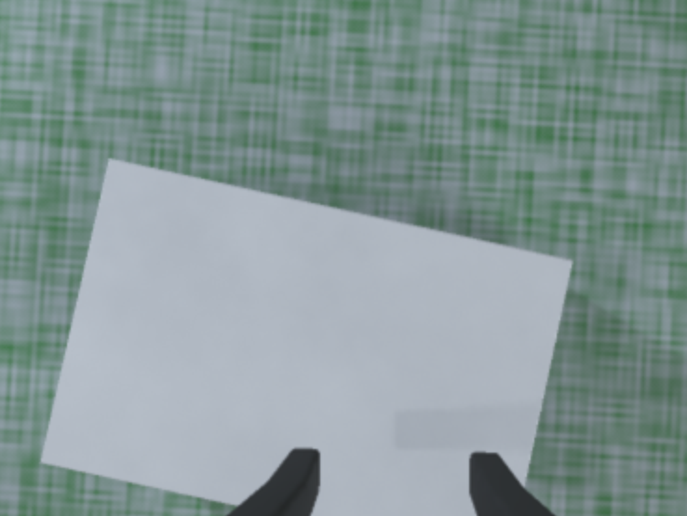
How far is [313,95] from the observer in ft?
0.802

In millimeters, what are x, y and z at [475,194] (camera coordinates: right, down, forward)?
(73, -34, 236)

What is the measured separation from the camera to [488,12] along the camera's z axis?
23.6 centimetres

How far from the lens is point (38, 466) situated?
0.255m

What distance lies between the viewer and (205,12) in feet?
0.820

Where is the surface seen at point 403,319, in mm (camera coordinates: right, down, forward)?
(26, 24, 178)

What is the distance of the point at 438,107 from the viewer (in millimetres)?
238

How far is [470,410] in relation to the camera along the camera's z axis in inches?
6.91

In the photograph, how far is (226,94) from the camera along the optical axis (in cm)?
24.9

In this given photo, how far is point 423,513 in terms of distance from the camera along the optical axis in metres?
0.177
